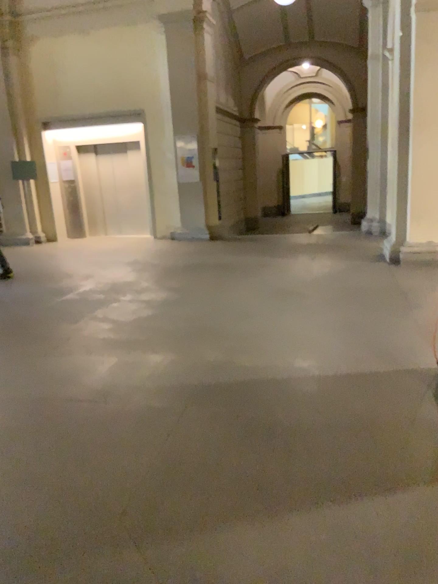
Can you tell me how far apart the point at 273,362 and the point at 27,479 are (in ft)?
6.17

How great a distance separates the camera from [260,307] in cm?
496

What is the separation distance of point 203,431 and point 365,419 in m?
0.92

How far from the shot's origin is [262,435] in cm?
266

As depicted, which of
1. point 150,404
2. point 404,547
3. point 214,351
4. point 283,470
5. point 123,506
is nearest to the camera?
point 404,547

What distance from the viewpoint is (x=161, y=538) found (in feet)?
6.45

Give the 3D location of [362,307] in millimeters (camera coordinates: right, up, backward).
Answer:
(1410, -218, -4754)

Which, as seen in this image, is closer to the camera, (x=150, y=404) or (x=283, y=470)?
(x=283, y=470)

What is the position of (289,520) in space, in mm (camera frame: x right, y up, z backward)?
(297, -971, -2021)

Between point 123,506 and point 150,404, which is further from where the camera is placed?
point 150,404

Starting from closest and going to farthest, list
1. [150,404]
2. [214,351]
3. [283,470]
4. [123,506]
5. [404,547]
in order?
[404,547]
[123,506]
[283,470]
[150,404]
[214,351]

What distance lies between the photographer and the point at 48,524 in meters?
2.07

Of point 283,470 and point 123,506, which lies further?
point 283,470

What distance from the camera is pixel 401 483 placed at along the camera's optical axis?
86.7 inches

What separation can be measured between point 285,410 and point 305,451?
0.45 m

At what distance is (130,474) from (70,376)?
1.40m

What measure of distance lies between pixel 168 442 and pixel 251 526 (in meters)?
0.78

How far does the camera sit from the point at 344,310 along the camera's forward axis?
4.73 metres

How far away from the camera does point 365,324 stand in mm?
4344

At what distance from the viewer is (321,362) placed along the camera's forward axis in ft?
11.8

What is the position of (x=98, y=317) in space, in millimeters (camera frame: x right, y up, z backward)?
(-1223, -322, -4977)

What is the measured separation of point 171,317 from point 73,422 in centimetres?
202

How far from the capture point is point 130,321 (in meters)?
4.79
